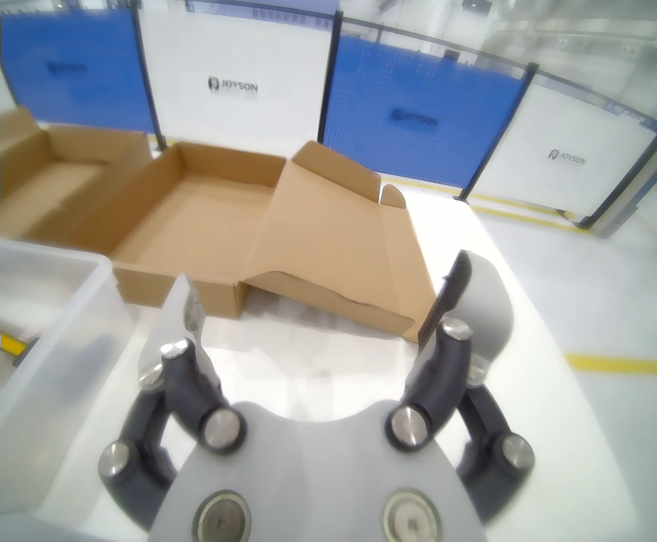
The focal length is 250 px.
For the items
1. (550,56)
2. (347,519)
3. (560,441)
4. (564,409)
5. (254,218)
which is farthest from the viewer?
(550,56)

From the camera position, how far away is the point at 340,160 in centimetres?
47.6

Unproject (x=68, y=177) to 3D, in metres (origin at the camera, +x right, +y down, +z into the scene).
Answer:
(-0.484, -0.162, 0.441)

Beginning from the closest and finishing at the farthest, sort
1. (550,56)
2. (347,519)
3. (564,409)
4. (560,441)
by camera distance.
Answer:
(347,519) → (560,441) → (564,409) → (550,56)

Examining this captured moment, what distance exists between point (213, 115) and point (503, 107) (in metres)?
2.44

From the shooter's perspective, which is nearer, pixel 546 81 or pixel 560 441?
pixel 560 441

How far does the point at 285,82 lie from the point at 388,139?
0.96 m

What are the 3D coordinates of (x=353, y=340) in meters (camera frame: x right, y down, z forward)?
(0.039, 0.096, 0.298)

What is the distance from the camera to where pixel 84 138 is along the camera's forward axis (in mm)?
453

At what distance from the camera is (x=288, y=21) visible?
1.63 metres

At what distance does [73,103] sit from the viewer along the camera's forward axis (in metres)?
2.01

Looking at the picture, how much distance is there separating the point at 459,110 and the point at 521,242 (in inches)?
50.69

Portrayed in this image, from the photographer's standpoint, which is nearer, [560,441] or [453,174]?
[560,441]

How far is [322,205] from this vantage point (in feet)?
1.35

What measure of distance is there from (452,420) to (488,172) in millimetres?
2746

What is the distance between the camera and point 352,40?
5.503 ft

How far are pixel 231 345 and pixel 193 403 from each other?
8.94 inches

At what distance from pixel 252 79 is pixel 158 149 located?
1130mm

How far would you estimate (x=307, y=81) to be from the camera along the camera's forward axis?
6.137 ft

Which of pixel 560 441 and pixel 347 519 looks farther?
pixel 560 441

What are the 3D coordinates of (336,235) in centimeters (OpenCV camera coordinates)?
(2.3, -3.9, 37.1)

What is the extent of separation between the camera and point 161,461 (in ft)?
0.23

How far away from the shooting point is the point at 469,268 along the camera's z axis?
0.08 m
